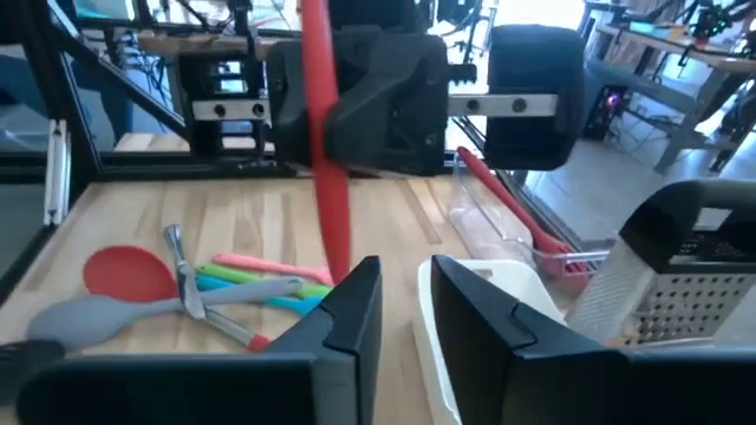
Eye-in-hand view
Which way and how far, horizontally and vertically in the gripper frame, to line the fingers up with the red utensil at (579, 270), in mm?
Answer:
231 millimetres to the right; 172 millimetres down
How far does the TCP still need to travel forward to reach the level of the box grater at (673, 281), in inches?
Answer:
6.9 inches
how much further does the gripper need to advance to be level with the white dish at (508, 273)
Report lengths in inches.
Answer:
11.7 inches
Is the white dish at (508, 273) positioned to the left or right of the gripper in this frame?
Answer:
right
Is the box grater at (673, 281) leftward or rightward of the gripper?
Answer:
right
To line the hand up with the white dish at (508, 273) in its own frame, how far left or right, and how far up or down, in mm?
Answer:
143 millimetres to the right; 170 millimetres down
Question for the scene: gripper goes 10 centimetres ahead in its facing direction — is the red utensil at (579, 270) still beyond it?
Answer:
yes
